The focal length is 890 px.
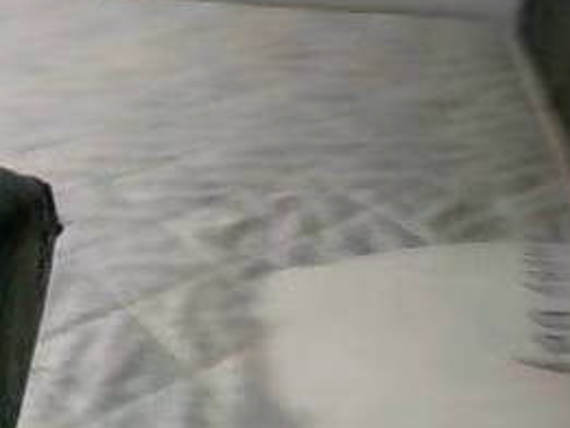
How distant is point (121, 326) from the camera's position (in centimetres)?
72.4

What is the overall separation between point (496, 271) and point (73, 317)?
35.1 cm

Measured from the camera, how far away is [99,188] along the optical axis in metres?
0.89

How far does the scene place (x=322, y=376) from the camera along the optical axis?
52.1 centimetres

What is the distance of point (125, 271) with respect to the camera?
78.2 centimetres

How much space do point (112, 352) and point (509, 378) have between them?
34.5 cm

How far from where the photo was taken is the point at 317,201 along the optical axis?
882mm

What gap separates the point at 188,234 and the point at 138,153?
155 mm

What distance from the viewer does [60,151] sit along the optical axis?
939mm

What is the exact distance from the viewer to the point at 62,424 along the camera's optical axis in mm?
638

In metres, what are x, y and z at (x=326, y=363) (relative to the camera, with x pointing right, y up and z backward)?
(0.024, -0.087, -0.528)

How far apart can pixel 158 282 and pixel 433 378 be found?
35.0 cm

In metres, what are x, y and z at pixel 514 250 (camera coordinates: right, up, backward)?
(0.150, -0.023, -0.585)

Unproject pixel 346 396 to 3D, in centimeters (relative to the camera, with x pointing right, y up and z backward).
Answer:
(3.3, -9.8, -49.4)

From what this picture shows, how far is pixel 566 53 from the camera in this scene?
1.02 m

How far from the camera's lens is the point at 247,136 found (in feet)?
3.22
